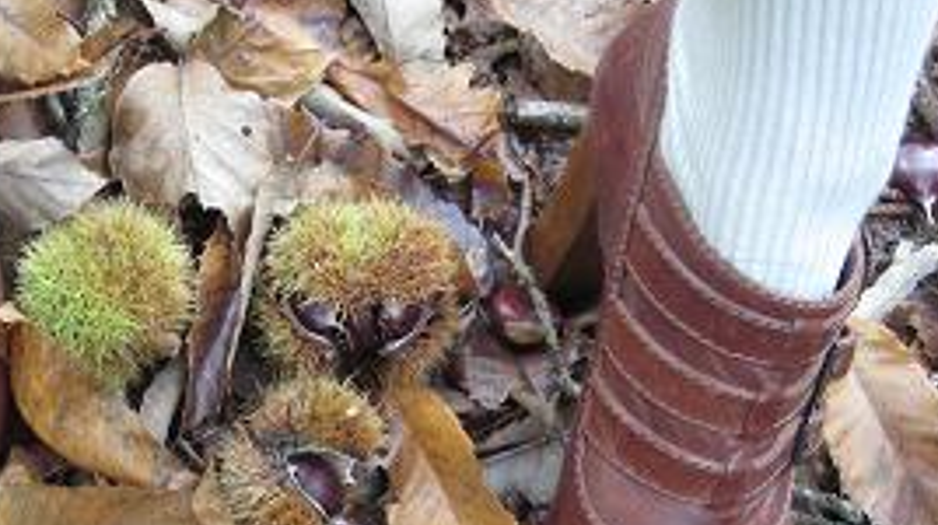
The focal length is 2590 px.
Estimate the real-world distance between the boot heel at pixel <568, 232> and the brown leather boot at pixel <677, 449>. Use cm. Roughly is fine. 13 centimeters.
